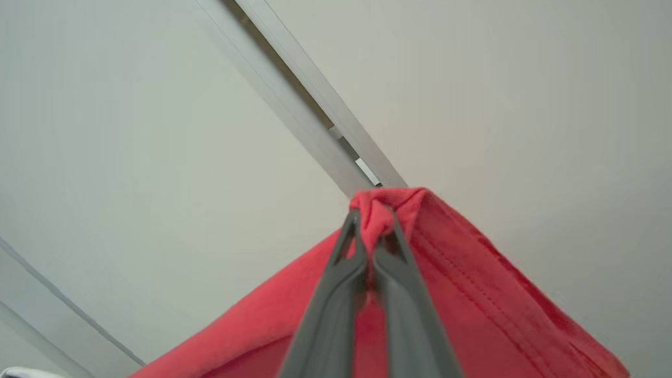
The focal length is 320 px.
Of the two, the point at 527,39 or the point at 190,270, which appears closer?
the point at 527,39

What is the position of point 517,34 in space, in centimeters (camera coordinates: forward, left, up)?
(31.0, -18.4, 15.7)

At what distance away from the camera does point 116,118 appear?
570mm

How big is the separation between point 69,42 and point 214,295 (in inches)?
20.36

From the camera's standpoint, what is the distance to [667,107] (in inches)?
11.35

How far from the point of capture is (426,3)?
32.9 centimetres

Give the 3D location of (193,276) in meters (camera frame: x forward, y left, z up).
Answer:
(0.676, 0.290, -0.180)

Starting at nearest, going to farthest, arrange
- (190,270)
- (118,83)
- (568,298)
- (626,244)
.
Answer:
(626,244), (568,298), (118,83), (190,270)

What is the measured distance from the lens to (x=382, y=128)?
15.92 inches

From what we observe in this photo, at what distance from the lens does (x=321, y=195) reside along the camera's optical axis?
481mm

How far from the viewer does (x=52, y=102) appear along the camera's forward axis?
592 millimetres

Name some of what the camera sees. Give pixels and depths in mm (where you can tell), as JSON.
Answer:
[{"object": "garment", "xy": [495, 321]}, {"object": "grey metal rail", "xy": [307, 101], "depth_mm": 447}]

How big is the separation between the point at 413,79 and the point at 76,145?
0.643 meters

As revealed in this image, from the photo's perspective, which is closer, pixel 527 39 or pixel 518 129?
pixel 527 39

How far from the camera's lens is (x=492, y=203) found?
1.293 feet

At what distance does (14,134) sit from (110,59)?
295 millimetres

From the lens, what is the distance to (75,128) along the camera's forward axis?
2.019 feet

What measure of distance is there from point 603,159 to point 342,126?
0.305 m
